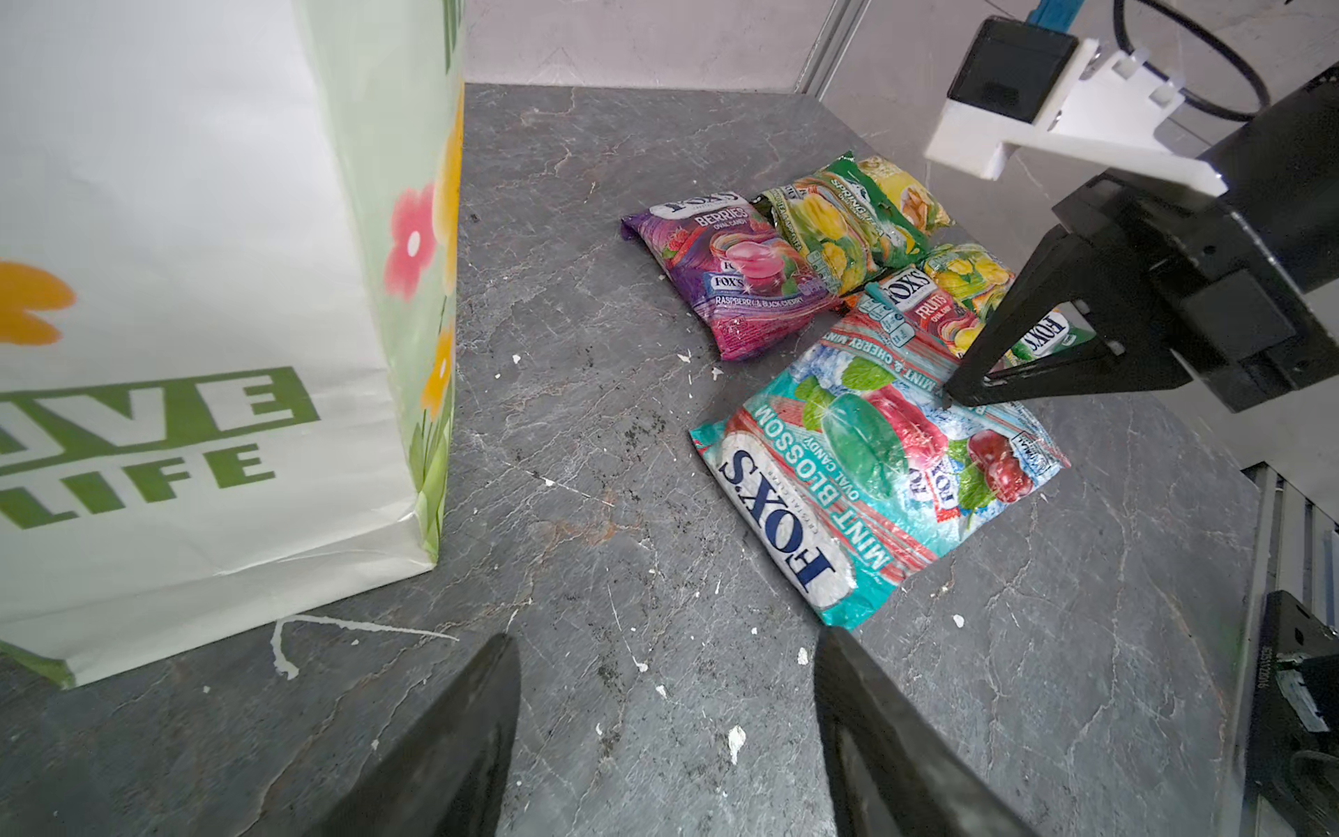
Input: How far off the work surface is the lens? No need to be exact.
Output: About 230 millimeters.
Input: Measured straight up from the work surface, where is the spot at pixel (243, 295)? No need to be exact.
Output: About 152 millimeters.
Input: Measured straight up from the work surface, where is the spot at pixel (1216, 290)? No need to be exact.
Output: About 189 millimeters.
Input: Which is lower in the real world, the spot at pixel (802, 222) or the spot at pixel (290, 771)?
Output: The spot at pixel (290, 771).
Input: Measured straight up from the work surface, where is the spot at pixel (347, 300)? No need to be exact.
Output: About 149 millimeters.
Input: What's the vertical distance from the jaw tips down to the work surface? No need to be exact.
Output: About 130 millimeters.
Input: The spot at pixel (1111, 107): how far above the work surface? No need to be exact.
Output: About 208 millimeters.
